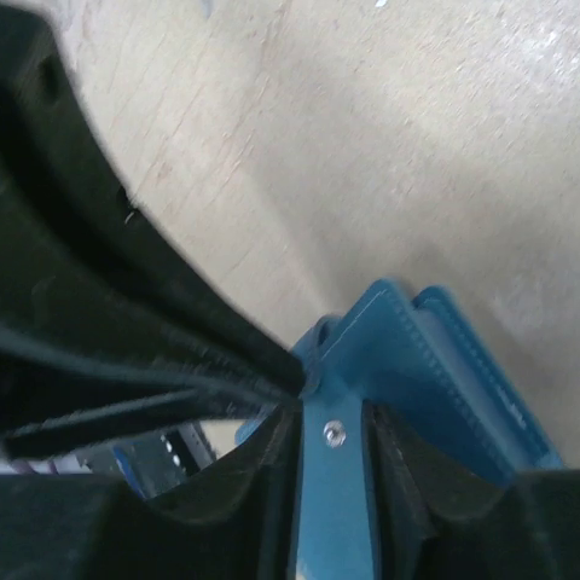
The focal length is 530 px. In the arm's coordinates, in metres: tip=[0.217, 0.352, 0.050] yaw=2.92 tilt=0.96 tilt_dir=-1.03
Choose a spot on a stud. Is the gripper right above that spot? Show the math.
Stud: at (335, 433)
Going straight down, the gripper lands at: (414, 395)
Gap right in the picture: about -0.014 m
Gap up in the picture: about -0.010 m
Picture right, in the arm's axes = (cos(yaw), sin(yaw)) = (cos(2.92), sin(2.92)) = (-0.976, 0.220)
Picture up, in the arm's axes = (-sin(yaw), cos(yaw)) = (-0.220, -0.976)
Move = gap right * picture right + gap up * picture up = -0.014 * (-0.976, 0.220) + (-0.010) * (-0.220, -0.976) = (0.016, 0.007) m
Target = tip + move = (0.217, 0.352) + (0.016, 0.007) = (0.233, 0.359) m
Length of the move = sqrt(0.016^2 + 0.007^2) = 0.017 m
Lined up (within 0.02 m)? 0.017 < 0.02, so yes
